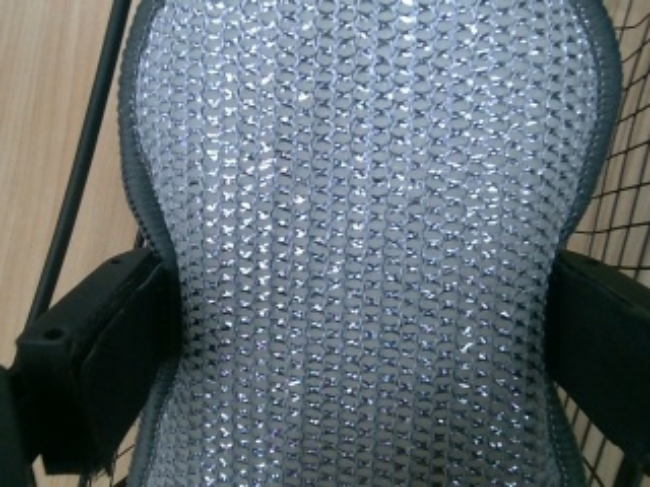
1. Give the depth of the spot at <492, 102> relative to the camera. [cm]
around 7.6 cm
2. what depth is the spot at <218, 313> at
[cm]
around 7.9 cm
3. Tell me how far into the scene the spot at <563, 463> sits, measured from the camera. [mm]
around 85 mm
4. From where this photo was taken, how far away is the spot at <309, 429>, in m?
around 0.080 m
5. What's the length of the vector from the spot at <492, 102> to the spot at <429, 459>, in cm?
around 6.4 cm
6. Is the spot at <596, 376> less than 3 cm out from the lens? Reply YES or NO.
NO
